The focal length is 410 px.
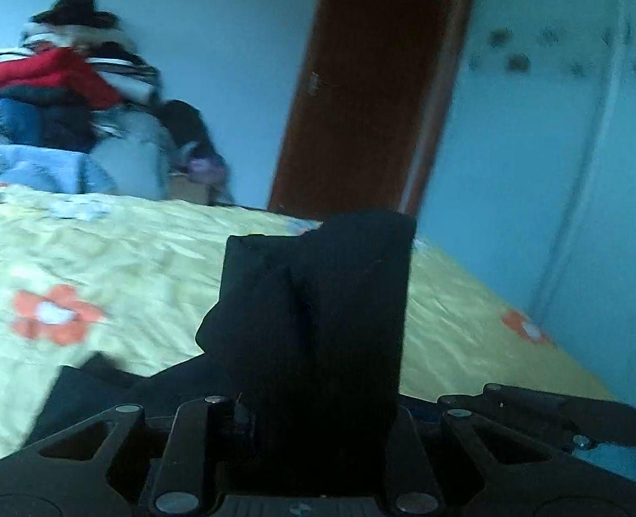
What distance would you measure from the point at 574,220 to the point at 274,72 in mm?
1970

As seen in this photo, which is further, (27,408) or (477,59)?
(477,59)

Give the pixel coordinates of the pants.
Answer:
(320,316)

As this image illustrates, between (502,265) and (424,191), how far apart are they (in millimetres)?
567

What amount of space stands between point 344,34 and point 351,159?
81.4 centimetres

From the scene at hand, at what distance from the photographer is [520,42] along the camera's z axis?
1081 millimetres

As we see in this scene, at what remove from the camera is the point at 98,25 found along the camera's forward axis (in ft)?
5.42

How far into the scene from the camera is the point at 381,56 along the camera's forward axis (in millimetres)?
2334

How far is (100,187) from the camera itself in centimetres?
89.5

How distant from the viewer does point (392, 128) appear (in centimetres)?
253.8

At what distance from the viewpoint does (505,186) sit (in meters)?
1.13

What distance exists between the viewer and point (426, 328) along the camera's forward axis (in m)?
0.48

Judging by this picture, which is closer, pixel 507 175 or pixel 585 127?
pixel 585 127

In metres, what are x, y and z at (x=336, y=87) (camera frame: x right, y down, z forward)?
(0.118, -1.058, 2.360)

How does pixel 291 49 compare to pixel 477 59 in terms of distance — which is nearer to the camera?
pixel 477 59

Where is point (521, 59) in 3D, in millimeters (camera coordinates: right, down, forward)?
(654, -648, 1076)

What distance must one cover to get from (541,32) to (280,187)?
1802mm

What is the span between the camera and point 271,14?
213.7cm
